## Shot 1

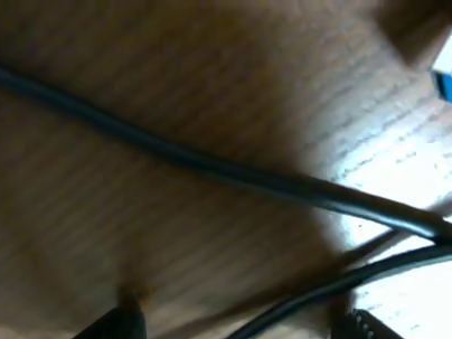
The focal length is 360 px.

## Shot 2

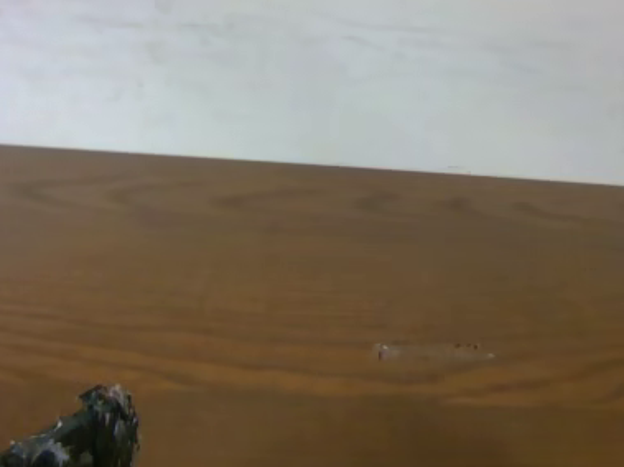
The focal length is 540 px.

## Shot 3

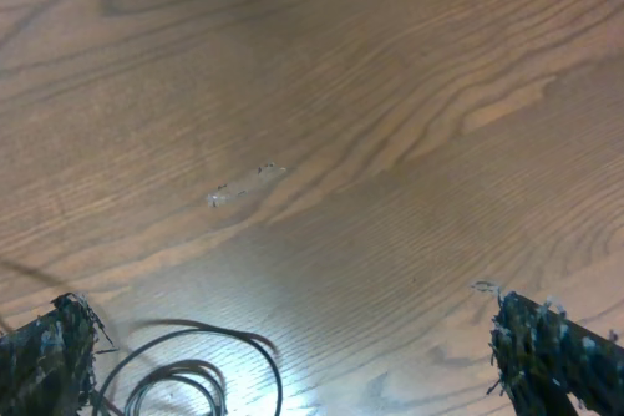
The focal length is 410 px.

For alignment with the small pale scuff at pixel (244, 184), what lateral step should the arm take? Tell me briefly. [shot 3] About 4.0cm to the left.
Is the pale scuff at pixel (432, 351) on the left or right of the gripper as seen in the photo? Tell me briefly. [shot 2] It's right for the pale scuff at pixel (432, 351).
